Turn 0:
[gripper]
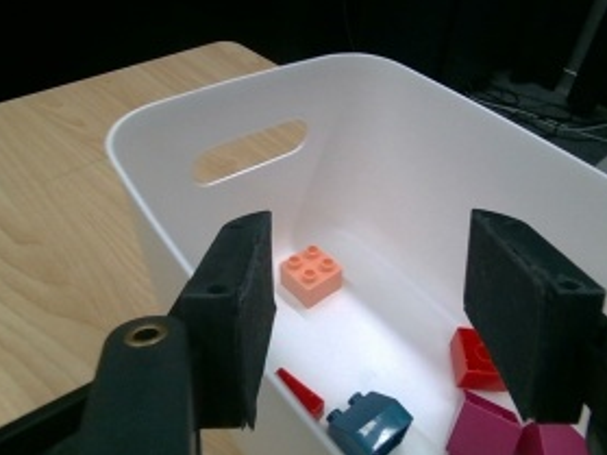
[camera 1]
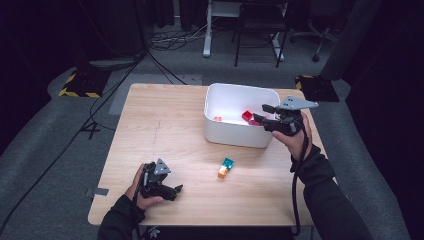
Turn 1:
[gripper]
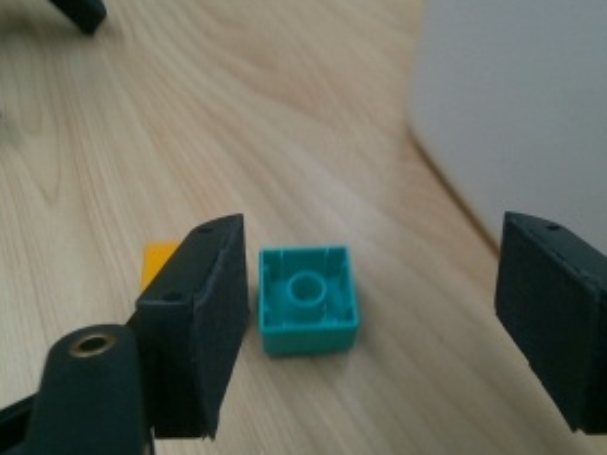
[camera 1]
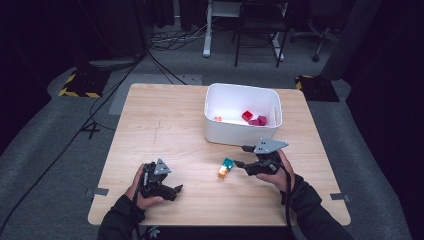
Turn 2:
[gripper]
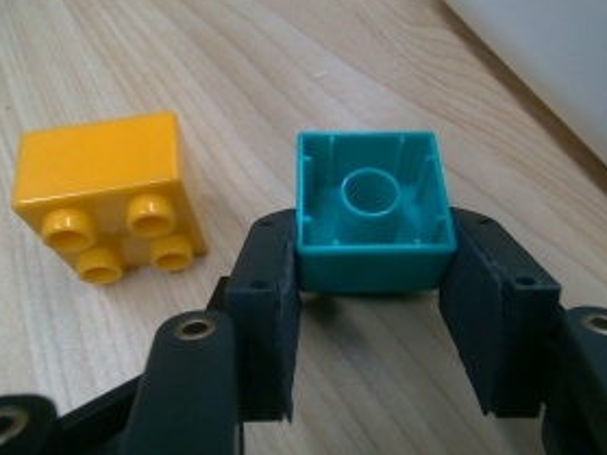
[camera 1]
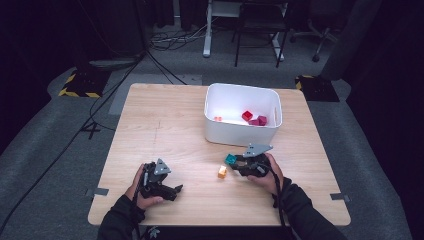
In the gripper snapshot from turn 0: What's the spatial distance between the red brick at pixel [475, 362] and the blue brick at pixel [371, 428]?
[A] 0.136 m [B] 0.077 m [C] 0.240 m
[B] 0.077 m
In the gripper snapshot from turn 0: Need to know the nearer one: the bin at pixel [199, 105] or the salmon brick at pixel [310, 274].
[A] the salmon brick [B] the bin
[B] the bin
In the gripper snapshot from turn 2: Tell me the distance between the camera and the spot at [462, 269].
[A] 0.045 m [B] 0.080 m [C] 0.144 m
[B] 0.080 m
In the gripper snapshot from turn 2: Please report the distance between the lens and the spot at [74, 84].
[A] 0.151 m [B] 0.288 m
[A] 0.151 m
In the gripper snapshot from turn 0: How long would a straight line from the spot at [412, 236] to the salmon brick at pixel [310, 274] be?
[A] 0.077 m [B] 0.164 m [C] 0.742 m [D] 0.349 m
[A] 0.077 m
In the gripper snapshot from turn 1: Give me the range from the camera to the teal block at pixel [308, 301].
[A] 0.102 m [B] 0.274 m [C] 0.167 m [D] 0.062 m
[C] 0.167 m
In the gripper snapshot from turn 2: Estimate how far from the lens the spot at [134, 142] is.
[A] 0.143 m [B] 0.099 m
[B] 0.099 m
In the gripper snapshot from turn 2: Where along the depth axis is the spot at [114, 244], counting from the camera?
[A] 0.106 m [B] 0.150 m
[A] 0.106 m
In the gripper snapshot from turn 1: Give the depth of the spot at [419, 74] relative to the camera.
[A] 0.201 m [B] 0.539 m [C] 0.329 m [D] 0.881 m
[A] 0.201 m
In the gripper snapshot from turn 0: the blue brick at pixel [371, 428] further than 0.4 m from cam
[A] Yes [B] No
[B] No
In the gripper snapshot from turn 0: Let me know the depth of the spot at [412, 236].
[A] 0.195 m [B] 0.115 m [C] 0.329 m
[C] 0.329 m
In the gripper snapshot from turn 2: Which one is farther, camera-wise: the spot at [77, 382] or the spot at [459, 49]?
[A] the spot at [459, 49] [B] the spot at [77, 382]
[A] the spot at [459, 49]
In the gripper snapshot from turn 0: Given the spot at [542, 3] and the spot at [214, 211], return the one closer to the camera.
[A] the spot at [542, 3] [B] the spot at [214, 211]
[B] the spot at [214, 211]
